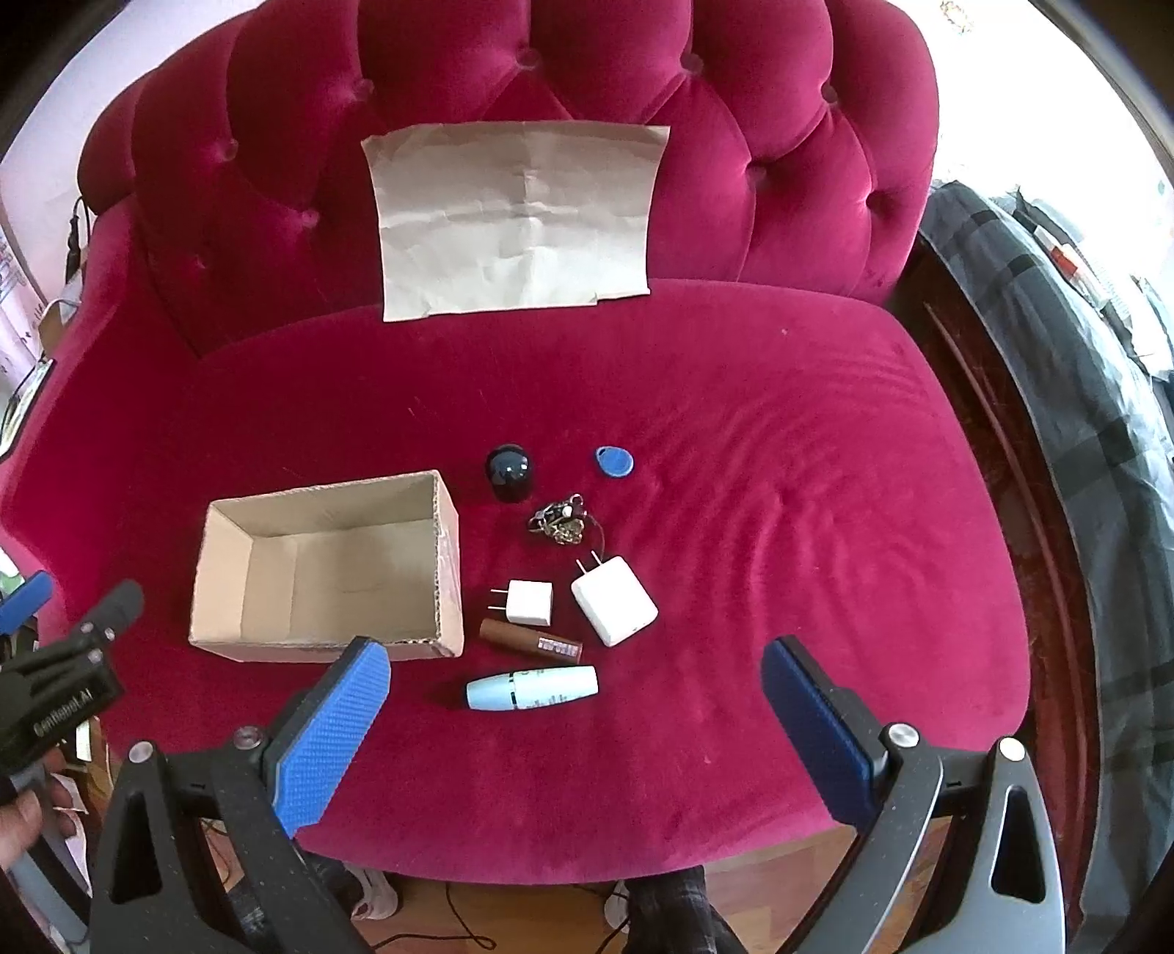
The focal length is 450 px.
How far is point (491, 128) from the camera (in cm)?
32.1
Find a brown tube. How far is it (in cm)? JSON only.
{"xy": [530, 639], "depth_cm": 30.9}
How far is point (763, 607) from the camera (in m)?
0.320
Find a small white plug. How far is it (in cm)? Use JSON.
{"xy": [530, 602], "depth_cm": 31.3}
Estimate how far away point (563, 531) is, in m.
0.347
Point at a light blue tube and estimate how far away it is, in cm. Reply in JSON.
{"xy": [533, 688], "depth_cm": 28.8}
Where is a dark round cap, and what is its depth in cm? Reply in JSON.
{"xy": [511, 472], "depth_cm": 33.6}
